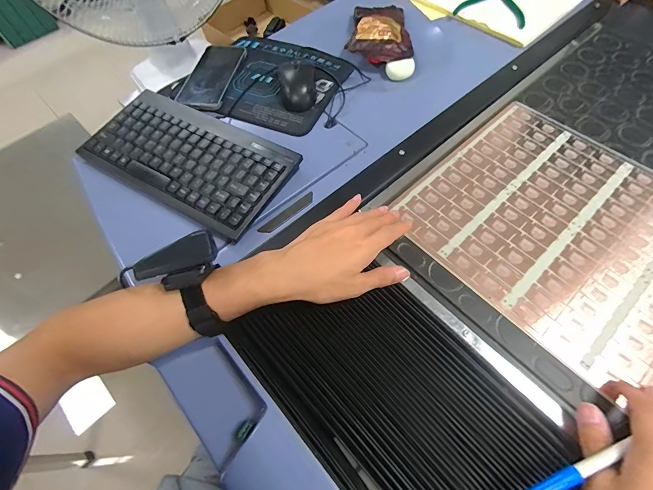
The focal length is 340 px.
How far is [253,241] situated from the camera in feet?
1.33

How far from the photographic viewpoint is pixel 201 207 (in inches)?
16.21

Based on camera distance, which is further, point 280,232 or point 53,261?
point 53,261

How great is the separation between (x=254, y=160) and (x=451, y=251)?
0.887 ft

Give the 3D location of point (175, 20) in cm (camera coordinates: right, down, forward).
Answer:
(-36.6, -54.4, 81.1)

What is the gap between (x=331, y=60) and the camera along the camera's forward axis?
595 mm

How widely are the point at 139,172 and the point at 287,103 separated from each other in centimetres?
23.8

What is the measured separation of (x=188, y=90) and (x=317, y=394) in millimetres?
493

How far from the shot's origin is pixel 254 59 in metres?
0.59

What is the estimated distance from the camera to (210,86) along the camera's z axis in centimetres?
55.2

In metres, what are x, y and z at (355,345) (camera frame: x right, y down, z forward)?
(0.031, 0.108, 0.358)

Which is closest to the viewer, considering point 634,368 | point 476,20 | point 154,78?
point 634,368

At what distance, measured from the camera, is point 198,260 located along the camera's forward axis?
300 millimetres

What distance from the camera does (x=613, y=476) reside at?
0.25m

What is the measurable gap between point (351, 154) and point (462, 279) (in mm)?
227

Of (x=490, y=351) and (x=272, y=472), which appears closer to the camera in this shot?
(x=490, y=351)

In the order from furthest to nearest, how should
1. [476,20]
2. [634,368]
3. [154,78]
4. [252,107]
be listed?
[154,78] > [476,20] > [252,107] > [634,368]

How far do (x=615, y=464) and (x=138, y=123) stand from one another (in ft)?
2.10

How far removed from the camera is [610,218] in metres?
0.40

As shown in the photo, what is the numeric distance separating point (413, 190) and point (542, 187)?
0.16 metres

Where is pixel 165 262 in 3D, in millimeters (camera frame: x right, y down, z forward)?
(-143, 15, 297)

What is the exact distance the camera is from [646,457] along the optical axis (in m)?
0.24

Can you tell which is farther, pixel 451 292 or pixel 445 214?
pixel 445 214
